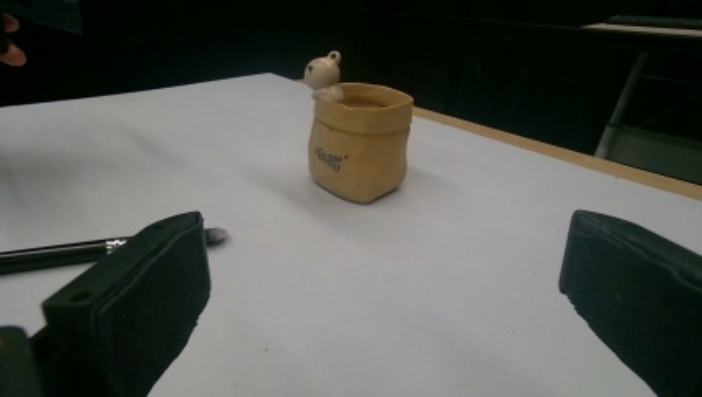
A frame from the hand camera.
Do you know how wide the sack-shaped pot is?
About 7.7cm
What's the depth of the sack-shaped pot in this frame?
About 26.1cm
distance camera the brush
About 20.7cm
